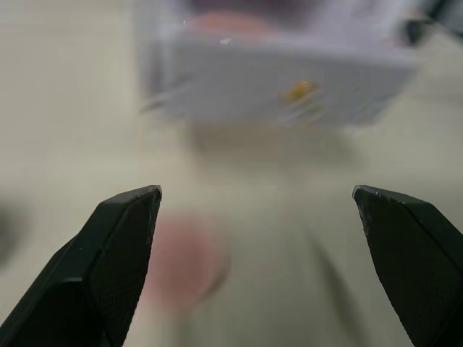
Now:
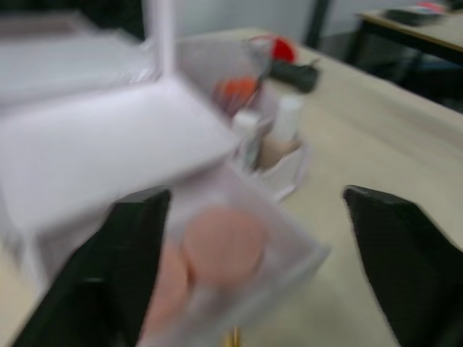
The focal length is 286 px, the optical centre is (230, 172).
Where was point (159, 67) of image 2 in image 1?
out of view
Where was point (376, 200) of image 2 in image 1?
on the gripper
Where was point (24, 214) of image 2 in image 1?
out of view
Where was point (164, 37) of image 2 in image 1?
out of view
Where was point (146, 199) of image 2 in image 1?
on the gripper
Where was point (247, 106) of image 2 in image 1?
out of view
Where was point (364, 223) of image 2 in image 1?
on the gripper
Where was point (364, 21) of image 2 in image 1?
out of view
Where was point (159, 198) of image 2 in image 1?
on the gripper
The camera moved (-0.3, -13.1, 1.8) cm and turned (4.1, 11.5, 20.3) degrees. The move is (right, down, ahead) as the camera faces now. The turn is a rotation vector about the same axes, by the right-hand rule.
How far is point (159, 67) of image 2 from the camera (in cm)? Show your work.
In image 1: out of view, so can't triangulate
Depth ≈ 27.7 cm
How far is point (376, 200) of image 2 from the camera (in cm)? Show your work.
In image 1: it moves with the camera, so can't triangulate
Depth ≈ 8.0 cm
